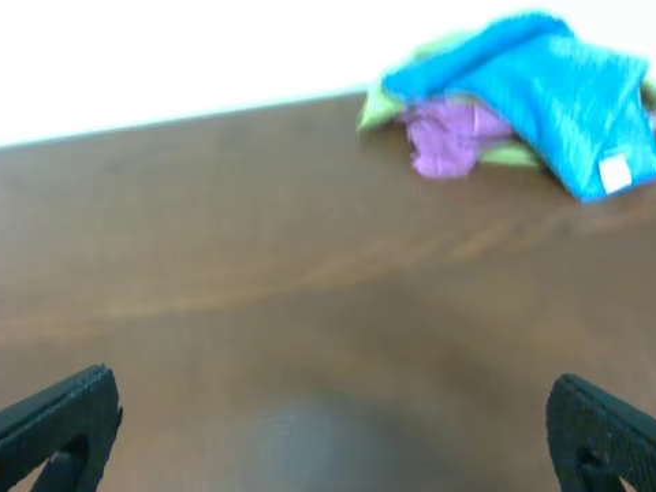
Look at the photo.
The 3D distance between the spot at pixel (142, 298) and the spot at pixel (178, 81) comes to 36 cm.
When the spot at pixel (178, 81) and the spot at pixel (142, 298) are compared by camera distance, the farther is the spot at pixel (178, 81).
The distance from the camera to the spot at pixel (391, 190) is 42 cm.
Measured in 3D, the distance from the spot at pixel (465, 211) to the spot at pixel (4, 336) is 38 cm.
